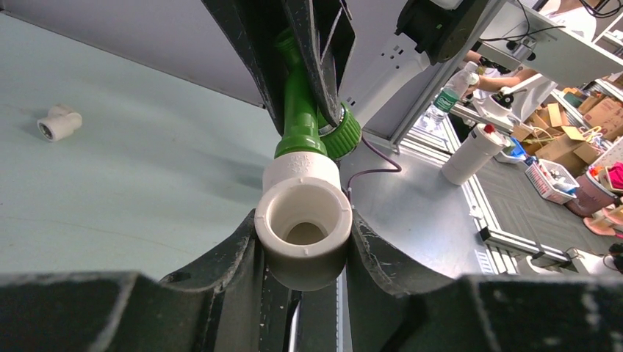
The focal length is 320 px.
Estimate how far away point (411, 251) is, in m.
0.639
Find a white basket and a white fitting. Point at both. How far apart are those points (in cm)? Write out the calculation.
White basket: at (550, 193), depth ≈ 310.1 cm
White fitting: at (303, 213), depth ≈ 12.6 cm
Gap in the image plane ≈ 235.8 cm
Depth gap = 310.1 - 12.6 = 297.5 cm
Distance = √(gap in the image plane² + depth gap²) = √(235.8² + 297.5²) = 379.6 cm
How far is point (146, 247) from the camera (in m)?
0.443
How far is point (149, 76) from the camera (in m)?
0.705
